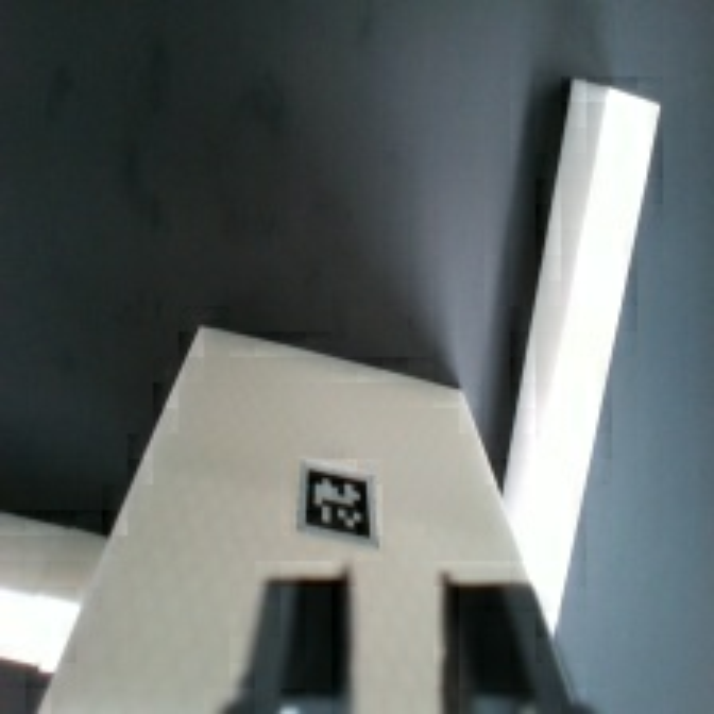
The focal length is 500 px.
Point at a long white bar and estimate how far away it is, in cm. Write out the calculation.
Location: (581, 288)
Opposite edges: (526, 350), (607, 364)
Span in the image = sqrt((607 - 526)**2 + (364 - 350)**2) = 82 px
Actual span ~ 3.6 cm
Depth = focal length * actual span / span in the image = 500 * 3.6 / 82 = 22.0 cm
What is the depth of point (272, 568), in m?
0.137
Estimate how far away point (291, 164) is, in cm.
21.2
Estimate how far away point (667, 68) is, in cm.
21.4
